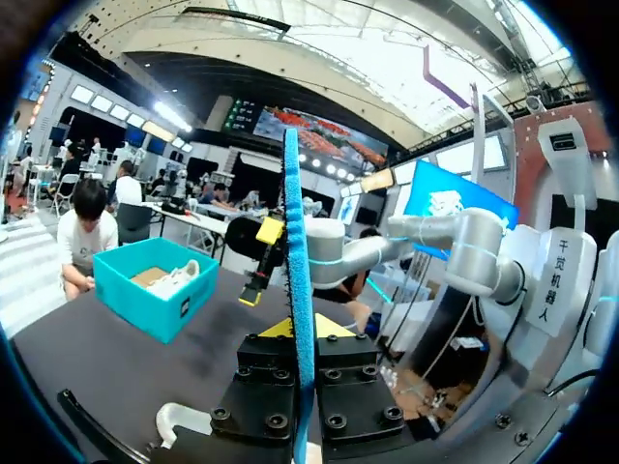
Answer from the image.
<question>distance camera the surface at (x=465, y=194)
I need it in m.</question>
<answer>1.17</answer>
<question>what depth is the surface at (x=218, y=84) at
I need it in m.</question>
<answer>5.09</answer>
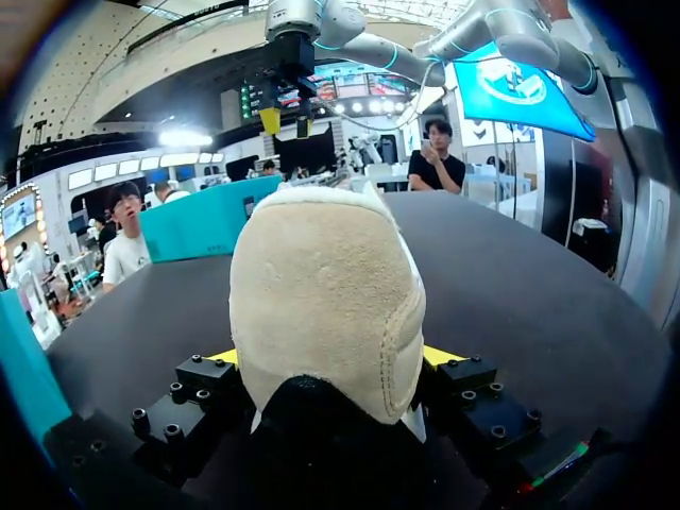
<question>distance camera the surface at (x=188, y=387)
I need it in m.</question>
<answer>0.07</answer>
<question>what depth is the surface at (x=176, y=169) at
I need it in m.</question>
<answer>4.49</answer>
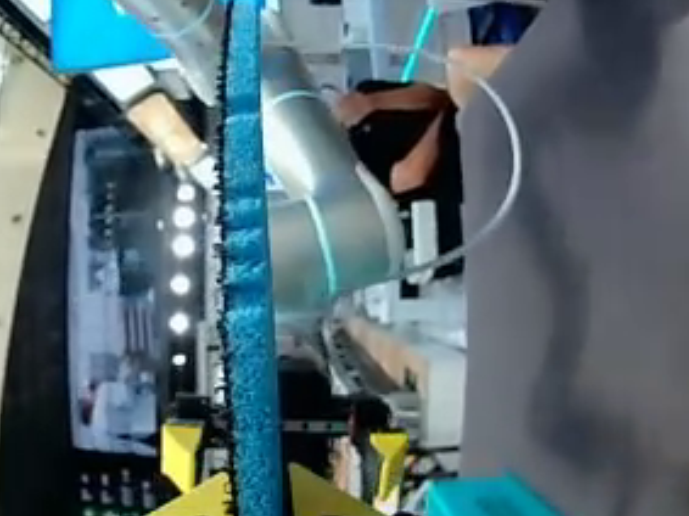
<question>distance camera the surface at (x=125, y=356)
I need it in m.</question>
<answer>5.93</answer>
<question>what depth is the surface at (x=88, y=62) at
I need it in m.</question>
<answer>1.28</answer>
